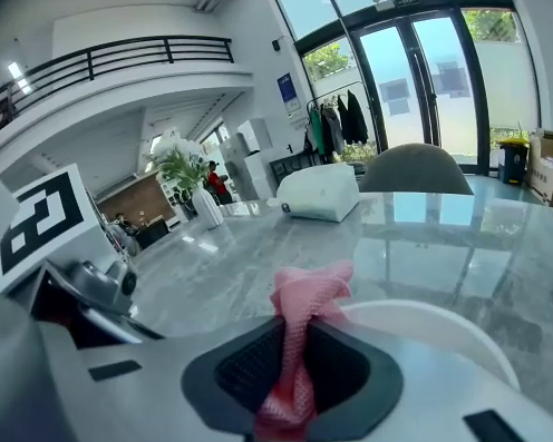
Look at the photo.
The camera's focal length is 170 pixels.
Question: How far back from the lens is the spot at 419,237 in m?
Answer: about 0.161 metres

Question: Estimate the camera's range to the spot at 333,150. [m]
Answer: about 2.521 metres

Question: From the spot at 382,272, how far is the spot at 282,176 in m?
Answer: about 3.434 metres

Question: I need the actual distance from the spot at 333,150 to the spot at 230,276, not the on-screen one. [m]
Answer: about 2.777 metres

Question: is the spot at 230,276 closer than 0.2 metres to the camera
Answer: nope

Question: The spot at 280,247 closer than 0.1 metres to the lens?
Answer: nope

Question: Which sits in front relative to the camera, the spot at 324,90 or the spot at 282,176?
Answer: the spot at 324,90

